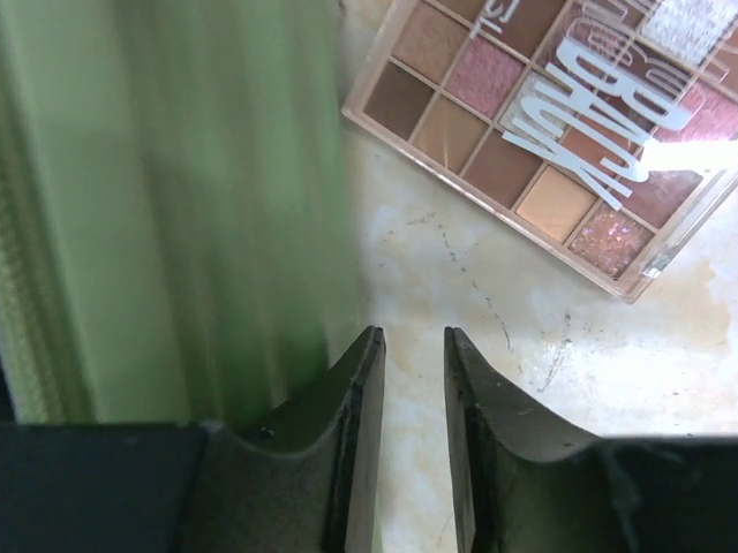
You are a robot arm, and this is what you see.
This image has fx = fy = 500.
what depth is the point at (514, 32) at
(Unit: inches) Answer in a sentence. The distance between the lens and the point at (514, 32) is 6 in.
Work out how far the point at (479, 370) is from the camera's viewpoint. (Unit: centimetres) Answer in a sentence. Relative to the camera, the point at (479, 370) sits at a depth of 11 cm.
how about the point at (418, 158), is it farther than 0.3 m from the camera Nope
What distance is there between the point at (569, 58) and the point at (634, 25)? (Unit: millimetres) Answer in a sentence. From the point at (569, 58) to the point at (634, 25) it is 18 mm.
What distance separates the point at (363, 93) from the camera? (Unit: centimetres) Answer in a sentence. From the viewpoint of this photo, the point at (363, 93) is 16 cm away.
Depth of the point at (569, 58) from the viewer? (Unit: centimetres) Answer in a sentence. The camera sees the point at (569, 58) at a depth of 14 cm.
